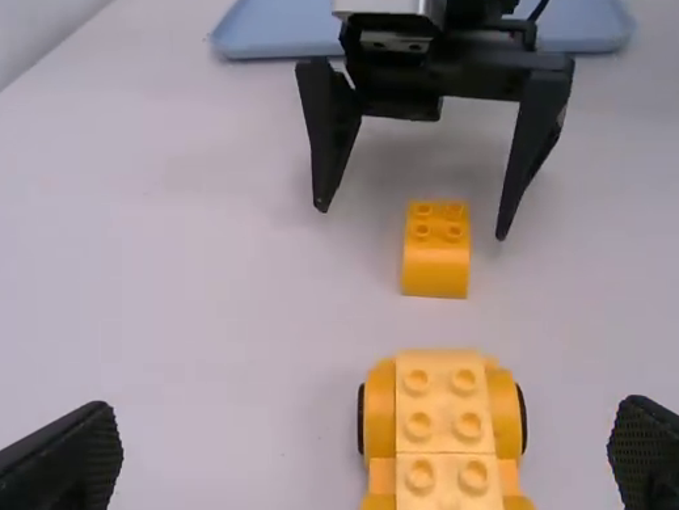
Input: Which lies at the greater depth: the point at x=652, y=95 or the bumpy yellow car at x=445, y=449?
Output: The point at x=652, y=95.
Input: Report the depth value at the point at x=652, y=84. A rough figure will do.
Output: 0.38 metres.
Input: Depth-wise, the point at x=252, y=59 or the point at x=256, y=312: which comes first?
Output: The point at x=256, y=312.
